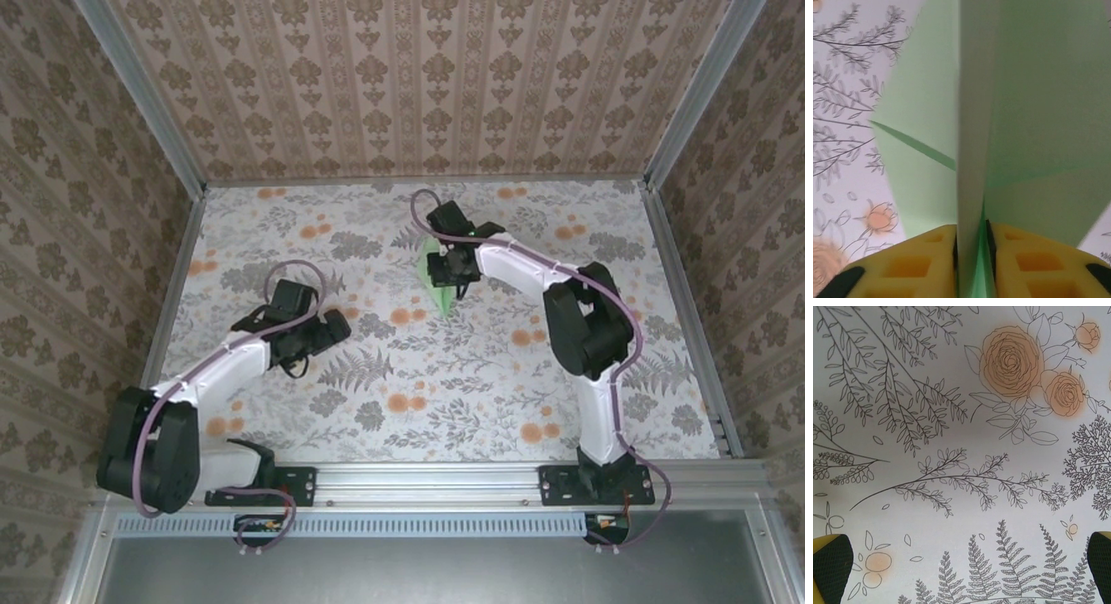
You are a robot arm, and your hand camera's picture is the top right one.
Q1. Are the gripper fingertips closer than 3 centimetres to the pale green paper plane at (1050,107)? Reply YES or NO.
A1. NO.

